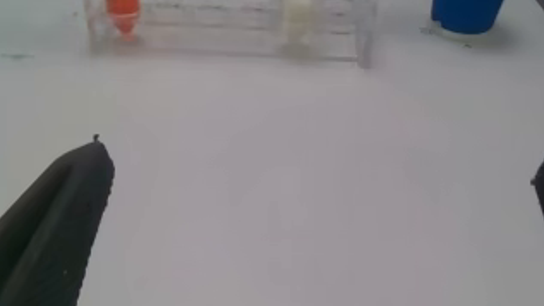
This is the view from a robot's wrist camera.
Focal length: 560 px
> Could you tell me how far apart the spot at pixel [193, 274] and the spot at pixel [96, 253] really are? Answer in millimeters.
It's about 58 millimeters.
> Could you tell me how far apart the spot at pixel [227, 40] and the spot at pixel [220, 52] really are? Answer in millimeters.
It's about 12 millimeters.
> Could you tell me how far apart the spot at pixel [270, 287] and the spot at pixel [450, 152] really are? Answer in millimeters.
It's about 176 millimeters.
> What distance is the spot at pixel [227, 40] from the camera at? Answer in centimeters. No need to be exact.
49 centimeters or so.
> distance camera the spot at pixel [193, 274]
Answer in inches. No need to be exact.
Estimated at 12 inches.
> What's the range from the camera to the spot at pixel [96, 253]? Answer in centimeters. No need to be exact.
Looks like 32 centimeters.
